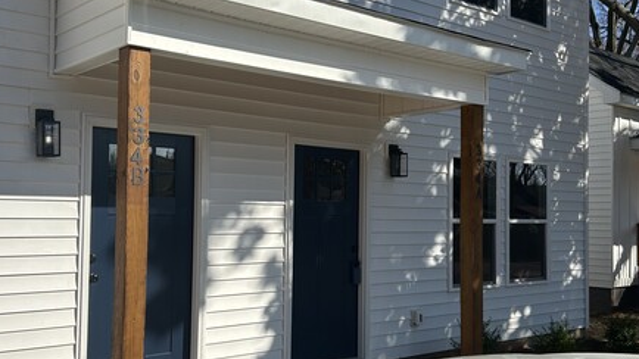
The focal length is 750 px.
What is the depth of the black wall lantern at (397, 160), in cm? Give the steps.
Opposite edges: (397, 144), (397, 178)
True size ≈ 35.8 cm
Apparent size = 178 − 144 = 34 px
Depth = focal length × true size / apparent size = 750 × 35.8 / 34 = 789.7 cm
